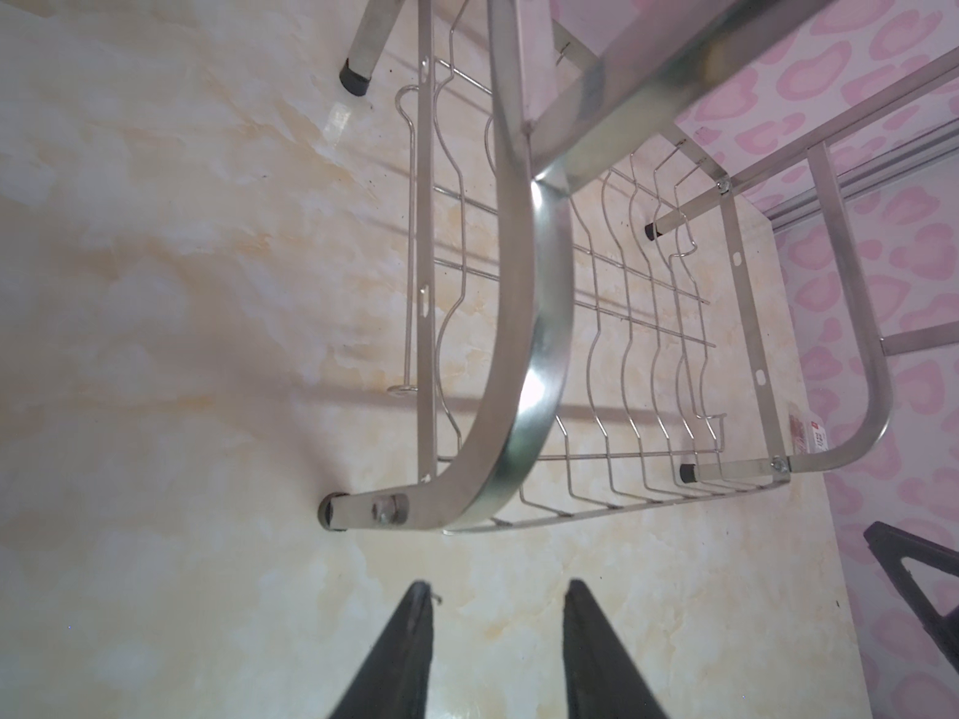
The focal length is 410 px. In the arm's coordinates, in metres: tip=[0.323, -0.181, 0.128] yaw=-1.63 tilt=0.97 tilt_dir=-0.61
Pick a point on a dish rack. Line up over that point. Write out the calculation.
Dish rack: at (619, 436)
Going straight down, the gripper lands at: (327, 563)
Gap right in the image ≈ 0.216 m
Gap up in the image ≈ 0.073 m
Image right, in the arm's axes = (cos(yaw), sin(yaw)) = (cos(-1.63), sin(-1.63)) = (-0.059, -0.998)
Image up, in the arm's axes = (-sin(yaw), cos(yaw)) = (0.998, -0.059)
Move = gap right × image right + gap up × image up = 0.216 × (-0.059, -0.998) + 0.073 × (0.998, -0.059) = (0.060, -0.220) m
Target = tip + move = (0.323, -0.181) + (0.060, -0.220) = (0.383, -0.401) m
Distance to move = √(0.060² + (-0.220)²) = 0.228 m
Lined up before moving (within 0.02 m)? 0.228 ≥ 0.02, so no
